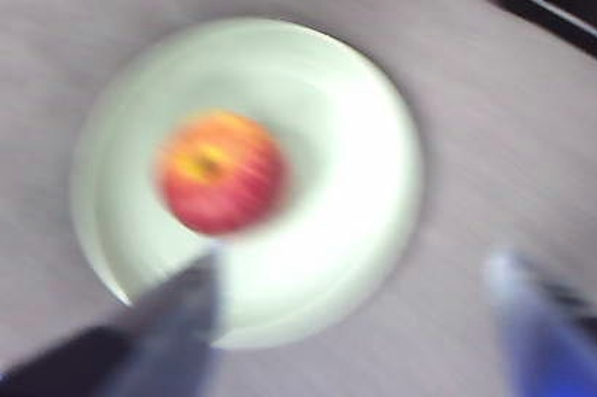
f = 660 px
### What gripper opening do I need for the apple at (222, 172)?
Probably around 6.6 cm.

### How far is the apple at (222, 172) from where the picture was taken?
Around 34.6 cm.

